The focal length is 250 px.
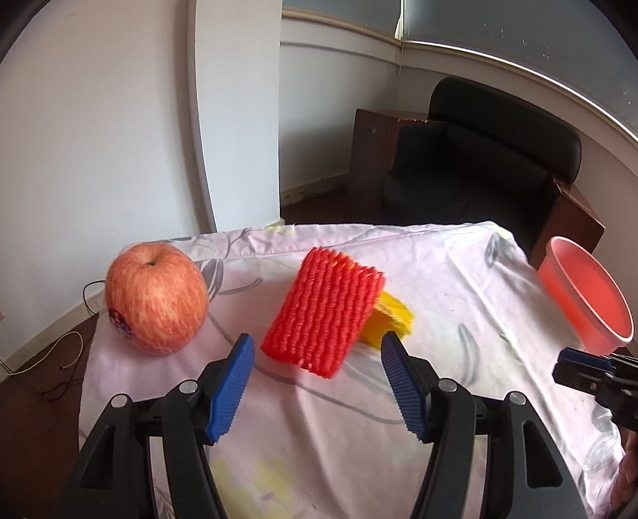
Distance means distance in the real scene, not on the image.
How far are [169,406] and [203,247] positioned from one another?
7.82 inches

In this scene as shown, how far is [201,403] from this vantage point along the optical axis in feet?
0.220

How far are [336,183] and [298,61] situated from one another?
738 mm

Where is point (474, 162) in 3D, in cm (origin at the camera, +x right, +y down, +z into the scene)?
(68.9, -44.3, 92.2)

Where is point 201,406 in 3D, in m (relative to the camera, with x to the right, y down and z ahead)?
(-0.038, 0.047, 0.066)

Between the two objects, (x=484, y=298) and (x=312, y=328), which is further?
(x=484, y=298)

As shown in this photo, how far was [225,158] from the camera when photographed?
0.718m

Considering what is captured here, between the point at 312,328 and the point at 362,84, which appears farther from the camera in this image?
the point at 362,84

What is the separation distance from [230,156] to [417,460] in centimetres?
83.4

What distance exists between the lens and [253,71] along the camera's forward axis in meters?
0.591

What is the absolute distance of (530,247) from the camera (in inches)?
21.99

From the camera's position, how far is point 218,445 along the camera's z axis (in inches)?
4.62

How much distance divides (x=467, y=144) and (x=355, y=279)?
112.5 centimetres

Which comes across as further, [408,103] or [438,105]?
[408,103]

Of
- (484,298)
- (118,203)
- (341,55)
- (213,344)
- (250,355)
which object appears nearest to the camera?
(250,355)

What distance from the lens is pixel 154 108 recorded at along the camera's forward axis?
0.546 meters

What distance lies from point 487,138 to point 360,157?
63.6 cm

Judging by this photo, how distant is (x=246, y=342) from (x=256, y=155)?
2.631 ft

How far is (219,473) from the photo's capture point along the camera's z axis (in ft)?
0.335

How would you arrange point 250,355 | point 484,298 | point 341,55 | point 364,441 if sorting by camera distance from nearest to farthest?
1. point 250,355
2. point 364,441
3. point 484,298
4. point 341,55

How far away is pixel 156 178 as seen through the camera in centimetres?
68.2

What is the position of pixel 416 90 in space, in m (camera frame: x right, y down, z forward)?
(0.600, -1.059, 1.240)

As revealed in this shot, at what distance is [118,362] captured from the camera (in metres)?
0.142
